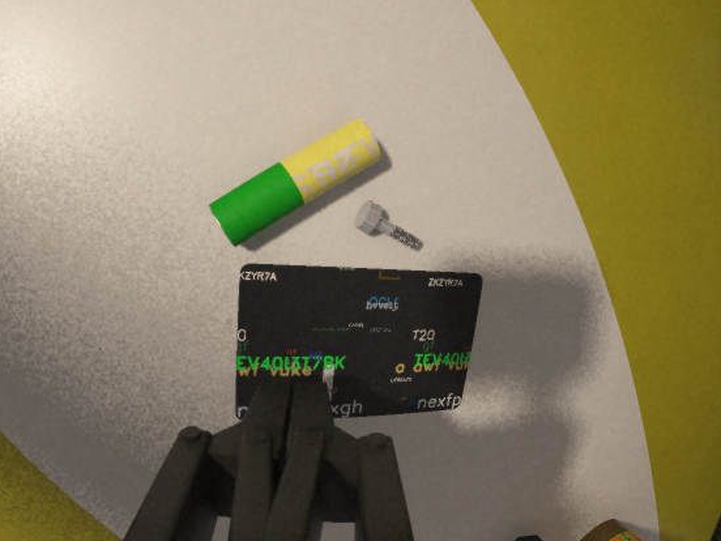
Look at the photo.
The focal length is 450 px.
**i need the depth for the battery seen at (295,180)
Report lengths in centimeters.**
12.0

**i need the depth for the card seen at (357,335)
Report lengths in centimeters.**
15.0

**i need the depth for the bolt seen at (372,220)
Report lengths in centimeters.**
13.4

